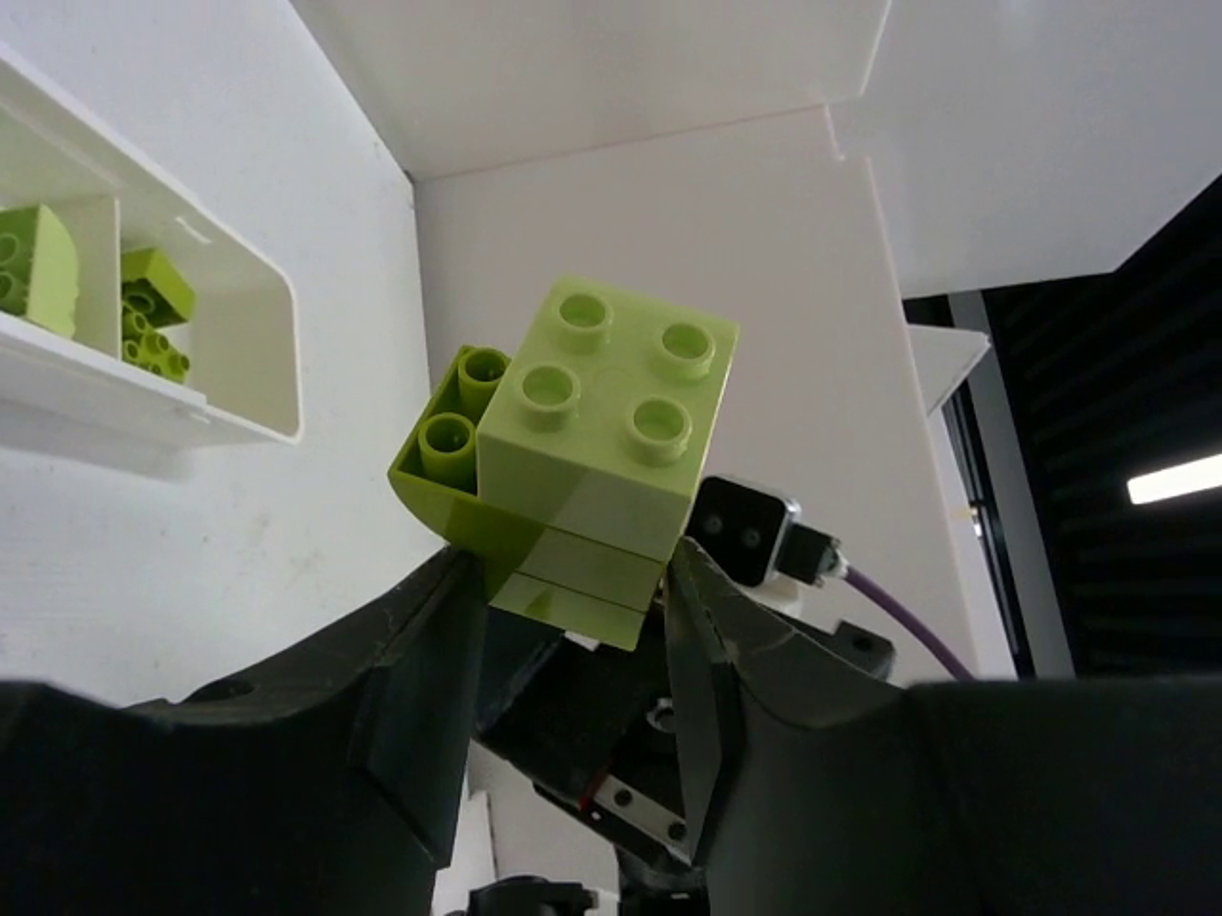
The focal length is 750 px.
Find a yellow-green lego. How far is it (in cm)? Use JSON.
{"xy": [596, 430], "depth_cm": 10.6}
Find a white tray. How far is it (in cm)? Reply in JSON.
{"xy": [65, 161], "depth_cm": 28.2}
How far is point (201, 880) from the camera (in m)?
0.05
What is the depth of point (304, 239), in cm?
56.7
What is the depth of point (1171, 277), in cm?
264.3
